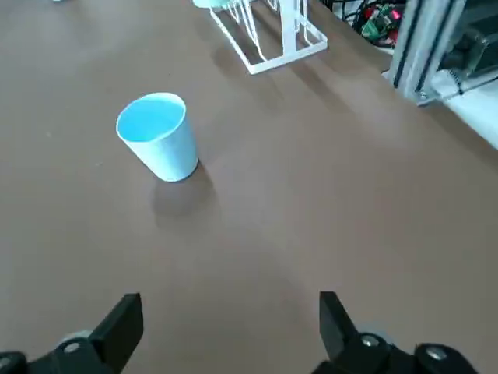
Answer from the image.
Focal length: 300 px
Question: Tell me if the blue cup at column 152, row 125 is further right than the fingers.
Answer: No

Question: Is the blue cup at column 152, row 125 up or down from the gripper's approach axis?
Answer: up

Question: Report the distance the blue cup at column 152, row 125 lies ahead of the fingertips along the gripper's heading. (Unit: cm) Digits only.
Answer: 21.6

